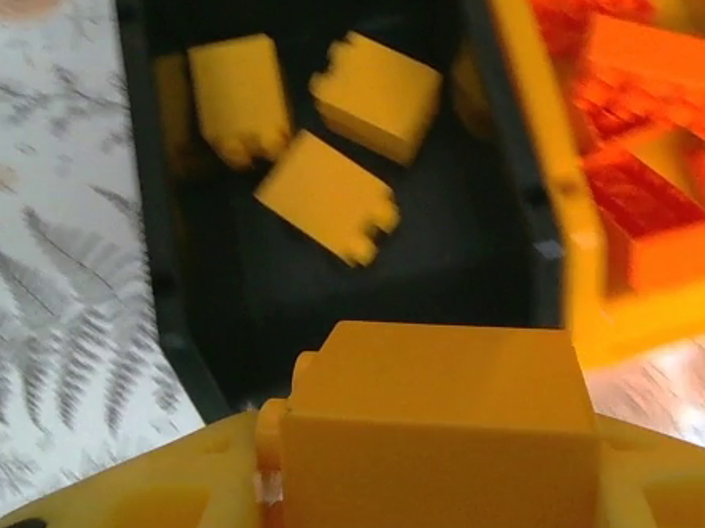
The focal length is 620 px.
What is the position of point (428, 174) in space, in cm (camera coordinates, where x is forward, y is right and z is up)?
(26.2, 3.3, 3.8)

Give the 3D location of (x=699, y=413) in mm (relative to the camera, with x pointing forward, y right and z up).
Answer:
(240, 138, -60)

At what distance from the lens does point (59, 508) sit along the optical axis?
7.1 centimetres

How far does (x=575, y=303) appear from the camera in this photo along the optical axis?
191 mm

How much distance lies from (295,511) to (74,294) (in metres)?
0.22

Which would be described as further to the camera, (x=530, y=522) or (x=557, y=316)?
(x=557, y=316)

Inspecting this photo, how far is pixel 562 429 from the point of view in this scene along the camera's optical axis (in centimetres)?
7.0

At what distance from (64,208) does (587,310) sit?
0.712ft

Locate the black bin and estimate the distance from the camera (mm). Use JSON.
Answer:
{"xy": [150, 201], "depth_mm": 189}

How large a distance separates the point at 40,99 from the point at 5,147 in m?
0.03

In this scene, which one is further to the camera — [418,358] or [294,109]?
[294,109]

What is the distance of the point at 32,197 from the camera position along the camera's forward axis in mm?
277

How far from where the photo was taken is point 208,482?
7.5 cm

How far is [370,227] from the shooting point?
235mm

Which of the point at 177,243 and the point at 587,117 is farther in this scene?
the point at 587,117

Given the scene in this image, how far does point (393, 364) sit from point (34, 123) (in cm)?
25.8

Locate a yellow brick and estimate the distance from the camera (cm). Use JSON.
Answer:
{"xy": [437, 433], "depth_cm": 7.3}

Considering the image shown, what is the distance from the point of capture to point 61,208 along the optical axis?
27.5cm

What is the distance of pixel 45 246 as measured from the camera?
27.3 cm
